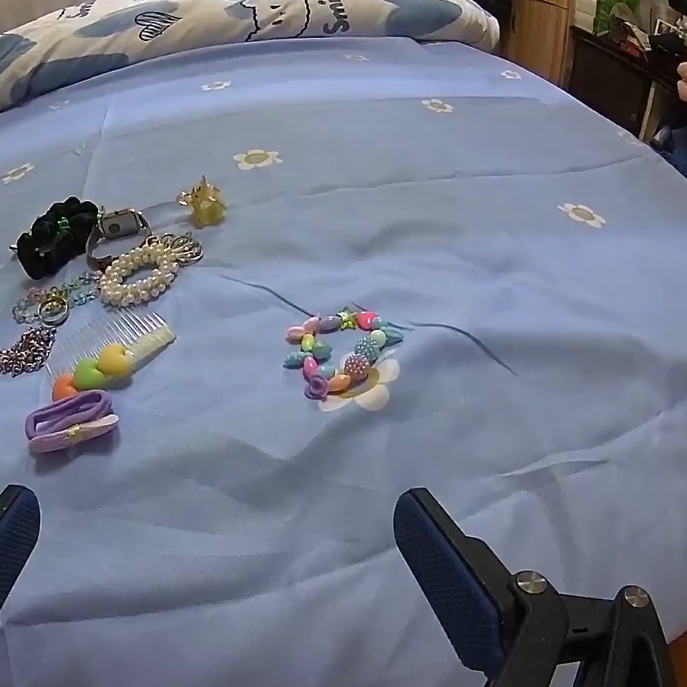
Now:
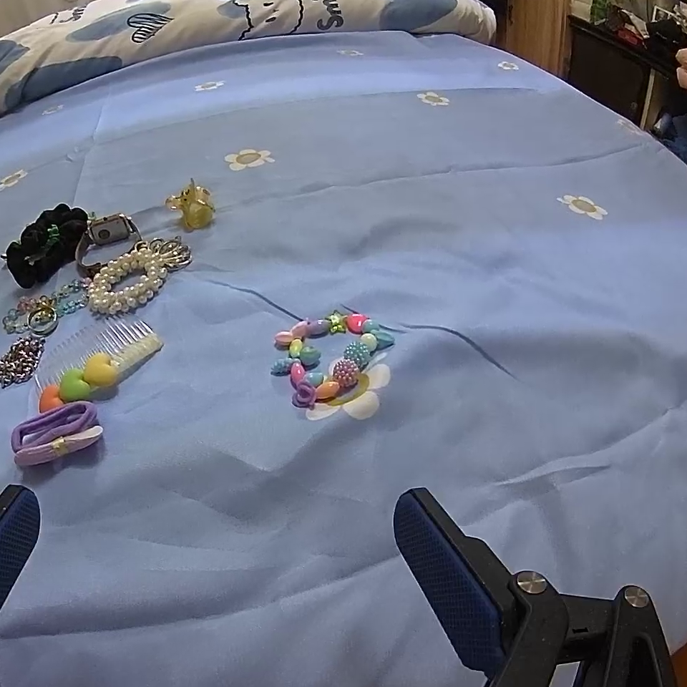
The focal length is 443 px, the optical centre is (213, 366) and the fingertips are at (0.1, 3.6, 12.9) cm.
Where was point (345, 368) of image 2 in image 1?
[356, 362]
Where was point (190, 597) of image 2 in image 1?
[206, 582]
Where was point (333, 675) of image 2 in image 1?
[348, 658]
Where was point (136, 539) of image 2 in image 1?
[151, 526]
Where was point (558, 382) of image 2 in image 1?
[559, 381]
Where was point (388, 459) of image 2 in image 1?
[397, 451]
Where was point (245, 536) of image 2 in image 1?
[260, 522]
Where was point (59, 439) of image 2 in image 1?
[75, 426]
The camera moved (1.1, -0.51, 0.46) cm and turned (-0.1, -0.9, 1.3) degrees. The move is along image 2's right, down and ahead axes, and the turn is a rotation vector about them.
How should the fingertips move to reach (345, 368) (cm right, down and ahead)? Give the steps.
Same point in image 1: (356, 362)
Lens distortion: small
With the camera's turn undone = (356, 362) rotated by (0.1, 0.9, -1.3) degrees = (364, 358)
Disparity in x = 364 − 345 = 19 px
Pixels from centre = 364 − 213 = 151 px
Depth = (focal length × move right − pixels from centre × move ahead) ÷ disparity = (443 × 1.1 − 151 × 0.46) ÷ 19 = (487.3 − 69.46) ÷ 19 = 417.84 ÷ 19 = 22.0 cm
Right of the camera ≈ 6.8 cm
Down from the camera ≈ 0.1 cm
From the fingertips = (right, down, depth) − fingertips = (6.8, 0.1, 22.0) − (0.1, 3.6, 12.9) = (6.7, -3.5, 9.1) cm
Between the fingers? no
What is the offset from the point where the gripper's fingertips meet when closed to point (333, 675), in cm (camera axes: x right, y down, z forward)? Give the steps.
Same point in image 1: (348, 658)
Lens distortion: too large to triangulate
Depth ≈ 13.1 cm
Right of the camera ≈ 4.5 cm
Down from the camera ≈ 11.5 cm
From the fingertips = (right, down, depth) − fingertips = (4.5, 11.5, 13.1) − (0.1, 3.6, 12.9) = (4.4, 7.9, 0.2) cm
Between the fingers? no
